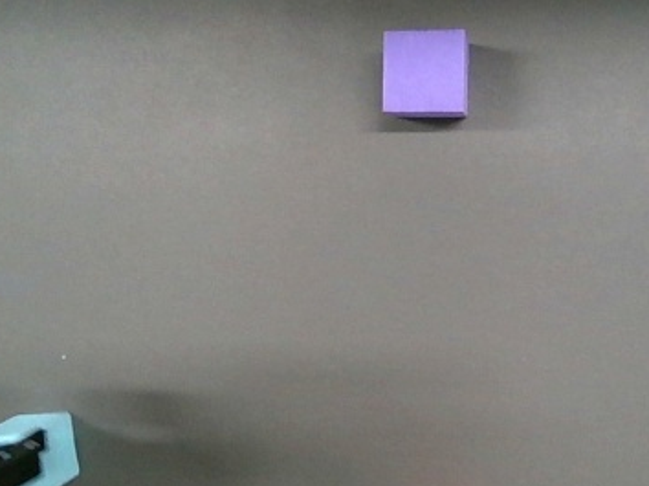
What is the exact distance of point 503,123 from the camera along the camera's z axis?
0.57 m

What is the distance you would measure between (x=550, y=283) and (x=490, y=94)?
162 mm

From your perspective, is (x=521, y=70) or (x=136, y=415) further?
(x=136, y=415)

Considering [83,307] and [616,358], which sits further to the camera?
[83,307]

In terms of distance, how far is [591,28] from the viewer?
54.2 cm

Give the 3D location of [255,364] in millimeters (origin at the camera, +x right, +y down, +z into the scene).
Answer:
(-60, 109, 642)

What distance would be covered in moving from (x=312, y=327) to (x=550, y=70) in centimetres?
29.3

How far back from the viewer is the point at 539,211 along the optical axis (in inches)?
22.25

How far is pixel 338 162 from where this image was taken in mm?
604

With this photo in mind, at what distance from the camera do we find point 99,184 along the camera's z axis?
662 millimetres

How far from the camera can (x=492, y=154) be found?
57.1 centimetres

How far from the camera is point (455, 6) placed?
1.858 feet

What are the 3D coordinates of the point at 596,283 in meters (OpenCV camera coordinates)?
(0.222, 0.033, 0.559)

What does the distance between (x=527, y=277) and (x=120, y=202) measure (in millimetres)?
365

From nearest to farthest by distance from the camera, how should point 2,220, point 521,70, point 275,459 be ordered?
point 521,70
point 275,459
point 2,220

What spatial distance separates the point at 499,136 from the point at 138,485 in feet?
1.52

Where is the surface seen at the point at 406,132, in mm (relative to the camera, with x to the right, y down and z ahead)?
(68, -91, 587)

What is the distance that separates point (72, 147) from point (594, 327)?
0.48 m

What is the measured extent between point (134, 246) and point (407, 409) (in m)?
0.28

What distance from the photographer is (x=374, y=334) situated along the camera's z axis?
61.1 centimetres

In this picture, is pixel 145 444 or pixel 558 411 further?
pixel 145 444

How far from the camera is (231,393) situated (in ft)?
2.14

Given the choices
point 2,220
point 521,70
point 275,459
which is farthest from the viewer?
point 2,220
